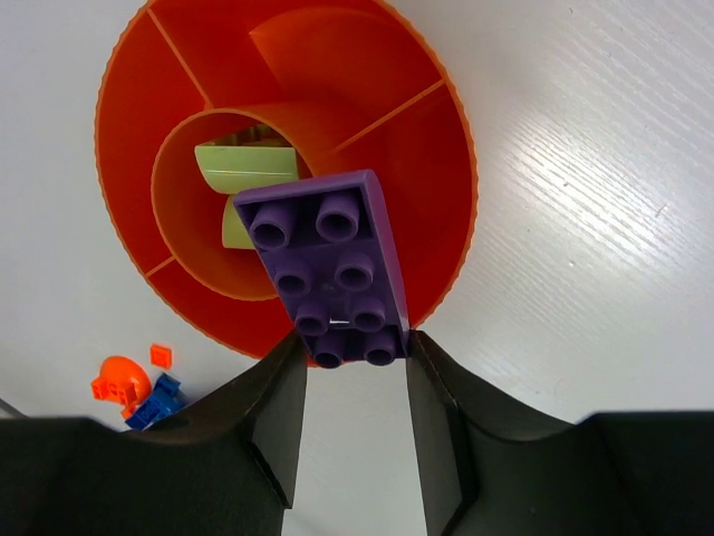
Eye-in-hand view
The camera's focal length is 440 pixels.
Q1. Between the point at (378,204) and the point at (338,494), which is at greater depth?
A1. point at (338,494)

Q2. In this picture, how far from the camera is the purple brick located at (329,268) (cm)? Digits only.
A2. 11.3

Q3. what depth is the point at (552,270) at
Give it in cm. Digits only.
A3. 24.0

